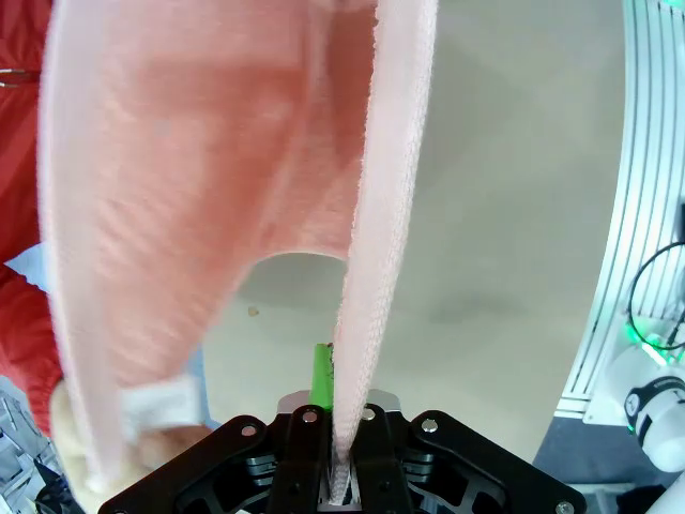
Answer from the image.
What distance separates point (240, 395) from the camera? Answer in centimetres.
65.6 centimetres
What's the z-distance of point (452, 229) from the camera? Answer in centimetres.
49.0 centimetres
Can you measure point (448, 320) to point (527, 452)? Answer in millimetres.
288 millimetres
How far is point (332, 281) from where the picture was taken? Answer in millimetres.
550 millimetres
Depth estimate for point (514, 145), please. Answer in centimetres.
44.1 centimetres
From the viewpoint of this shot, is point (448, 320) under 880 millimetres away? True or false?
True
